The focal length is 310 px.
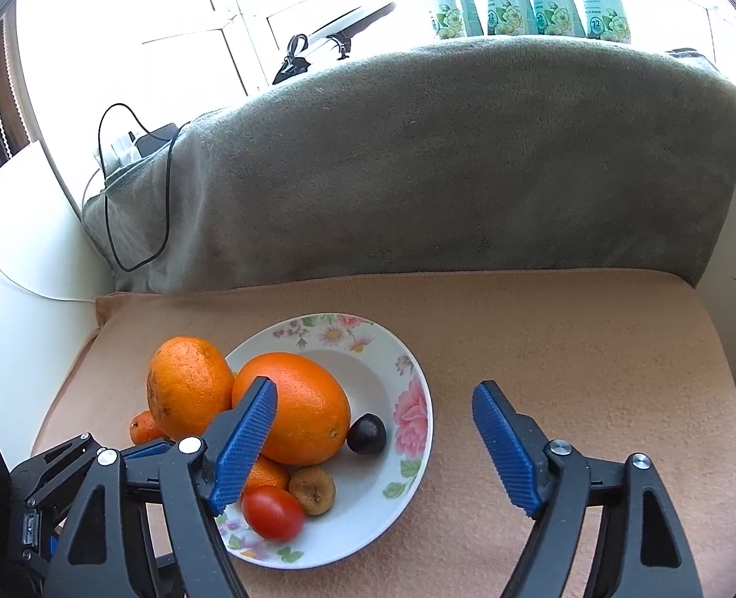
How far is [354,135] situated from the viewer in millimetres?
180

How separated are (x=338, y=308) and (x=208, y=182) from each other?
0.16 meters

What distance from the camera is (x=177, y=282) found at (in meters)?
0.33

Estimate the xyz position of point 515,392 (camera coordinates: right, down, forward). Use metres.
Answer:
(0.091, 0.058, 0.171)

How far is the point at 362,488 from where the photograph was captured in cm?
14.8

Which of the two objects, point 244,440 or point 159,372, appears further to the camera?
point 159,372

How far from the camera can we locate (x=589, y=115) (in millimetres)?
125

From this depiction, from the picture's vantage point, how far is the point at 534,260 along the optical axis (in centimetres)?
21.8

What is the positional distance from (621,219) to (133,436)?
1.411 ft

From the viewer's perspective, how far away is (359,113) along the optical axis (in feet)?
0.56

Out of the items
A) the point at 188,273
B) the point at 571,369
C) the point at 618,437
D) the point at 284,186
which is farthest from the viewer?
the point at 188,273

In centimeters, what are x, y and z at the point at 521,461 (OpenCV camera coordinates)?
(4.2, 4.4, 6.9)

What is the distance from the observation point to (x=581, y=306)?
0.19 m

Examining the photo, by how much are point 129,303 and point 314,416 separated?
0.47m

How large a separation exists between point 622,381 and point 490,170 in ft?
0.53

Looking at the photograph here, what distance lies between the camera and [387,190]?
20.6 centimetres

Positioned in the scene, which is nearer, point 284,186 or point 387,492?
point 387,492
